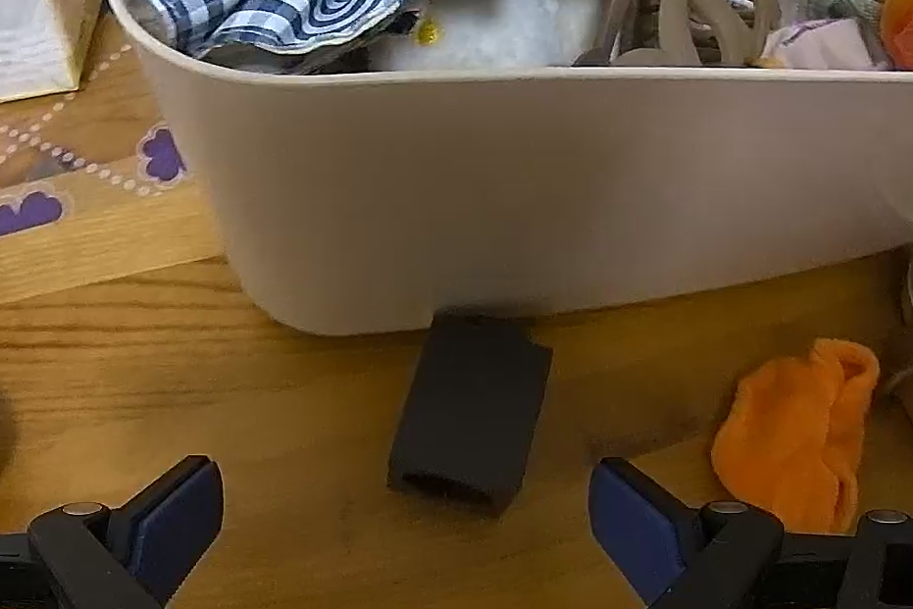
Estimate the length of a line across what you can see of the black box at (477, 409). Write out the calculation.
Real size ≈ 3.2 cm
Endpoints: (408, 391), (537, 426)
Apparent size = sqrt((537 - 408)^2 + (426 - 391)^2) = 134 px
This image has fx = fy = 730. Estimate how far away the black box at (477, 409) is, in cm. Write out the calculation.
Distance from the camera = focal length * real size / apparent size = 730 * 3.2 / 134 = 17.4 cm
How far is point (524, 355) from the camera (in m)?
0.178
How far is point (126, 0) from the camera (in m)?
0.112
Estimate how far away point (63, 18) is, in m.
0.226
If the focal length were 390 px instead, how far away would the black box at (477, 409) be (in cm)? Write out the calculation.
Distance from the camera = focal length * real size / apparent size = 390 * 3.2 / 134 = 9.3 cm
